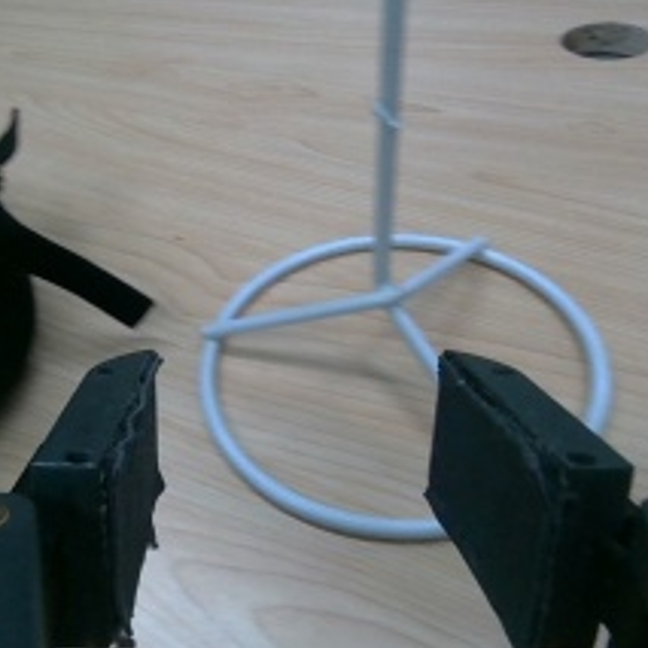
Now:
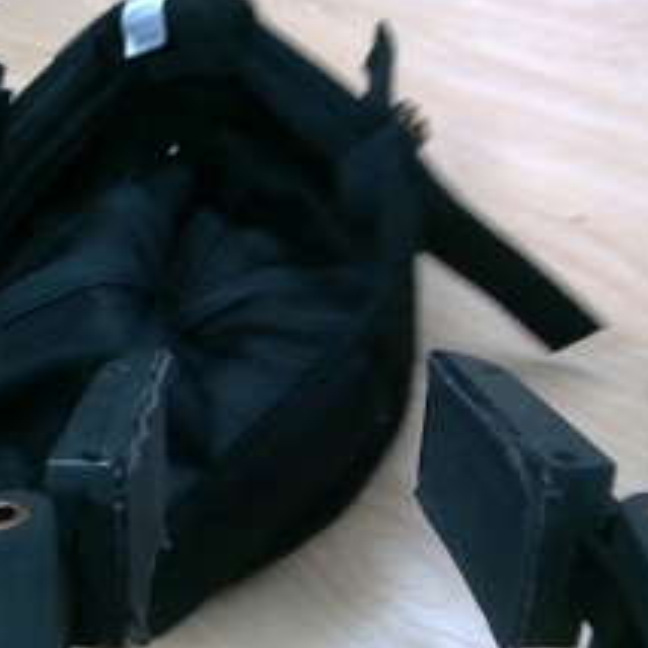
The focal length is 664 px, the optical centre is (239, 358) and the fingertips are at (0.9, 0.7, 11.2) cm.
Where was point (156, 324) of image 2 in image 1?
out of view
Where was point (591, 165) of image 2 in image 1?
[196, 199]
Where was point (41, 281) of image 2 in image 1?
out of view
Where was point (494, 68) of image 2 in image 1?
[145, 135]
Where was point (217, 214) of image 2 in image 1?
out of view
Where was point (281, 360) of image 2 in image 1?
out of view
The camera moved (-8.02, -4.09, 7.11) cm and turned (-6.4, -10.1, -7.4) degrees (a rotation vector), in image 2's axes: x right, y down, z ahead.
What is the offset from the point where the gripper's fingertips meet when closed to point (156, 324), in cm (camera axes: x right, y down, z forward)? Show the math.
In image 1: out of view, so can't triangulate
Depth by eye ≈ 20.0 cm
Right of the camera = (x - centre x) · depth / focal length = (156 - 239) · 20.0 / 664 = -2.5 cm
Down from the camera = (y - centre y) · depth / focal length = (324 - 358) · 20.0 / 664 = -1.0 cm
From the fingertips = (right, down, depth) - fingertips = (-2.5, -1.0, 20.0) - (0.9, 0.7, 11.2) = (-3.4, -1.7, 8.8) cm
Between the fingers? no
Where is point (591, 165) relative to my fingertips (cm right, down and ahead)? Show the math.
In image 1: (196, 199)
Lens distortion: small
Corrected for the turn = (196, 199) rotated by (6.4, 10.1, 7.4) degrees = (340, 120)
Parallax in x = 340 - 591 = -251 px
Pixels from centre = 340 - 239 = 101 px
Depth = (focal length · move right - pixels from centre · move ahead) / parallax = (664 · (-8.02) - 101 · 7.11) / (-251) = (-5325.28 - 718.11) / (-251) = -6043.39 / (-251) = 24.1 cm
Right of the camera ≈ 12.9 cm
Down from the camera ≈ -7.1 cm
From the fingertips = (right, down, depth) - fingertips = (12.9, -7.1, 24.1) - (0.9, 0.7, 11.2) = (12.0, -7.8, 12.9) cm
Between the fingers? no
